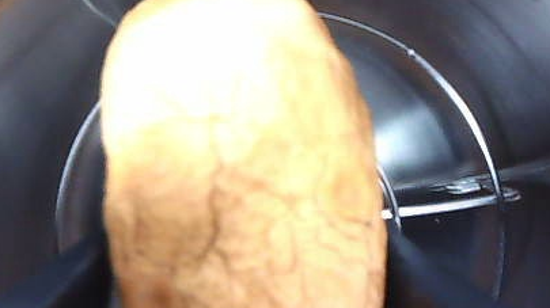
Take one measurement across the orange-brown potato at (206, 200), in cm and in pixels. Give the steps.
True size ~ 4.6 cm
Opposite edges: (103, 204), (381, 194)
Size in pixels = sqrt((381 - 103)**2 + (204 - 194)**2) = 278 px
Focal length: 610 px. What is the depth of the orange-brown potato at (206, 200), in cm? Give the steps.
Distance from the camera = focal length * true size / size in pixels = 610 * 4.6 / 278 = 10.1 cm
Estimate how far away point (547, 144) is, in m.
0.12
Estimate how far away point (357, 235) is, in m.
0.10
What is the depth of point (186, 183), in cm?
9.5
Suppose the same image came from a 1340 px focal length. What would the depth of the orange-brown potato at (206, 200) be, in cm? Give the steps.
Distance from the camera = focal length * true size / size in pixels = 1340 * 4.6 / 278 = 22.2 cm
